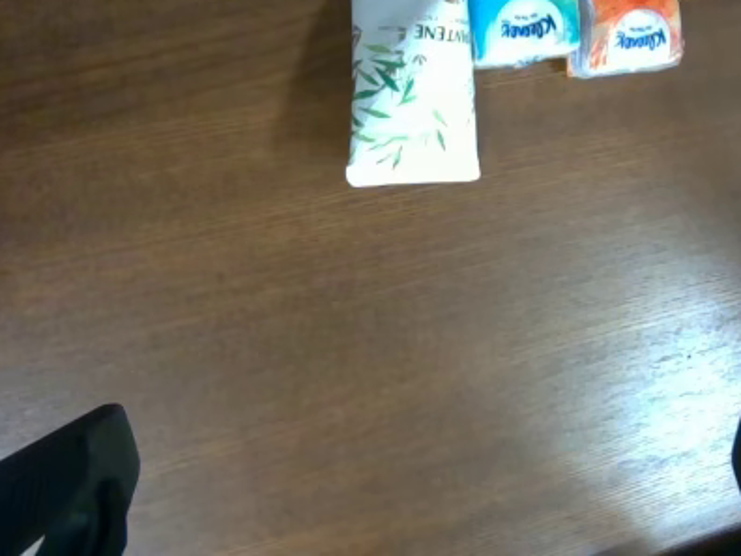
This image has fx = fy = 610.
- How far does the orange tissue pack at (631, 34) lie from the point of view of this shot (millimetres)?
- The distance between the lens and the orange tissue pack at (631, 34) is 291 mm.
- Tell me how far into the scene the white tube at (410, 62) sits, measured from the camera. Give it in millimetres.
- Measured from the camera, the white tube at (410, 62) is 261 mm away.
- Distance and direction, both horizontal and vertical, from the gripper's aim to the orange tissue pack at (631, 34) (millimetres)?
- Getting the TCP in line with the orange tissue pack at (631, 34) takes 92 mm right and 24 mm up.
- sideways + vertical offset from gripper axis to the white tube at (410, 62)
Give it in millimetres.
- The end effector points straight at the white tube at (410, 62) after shifting 12 mm left and 18 mm up.
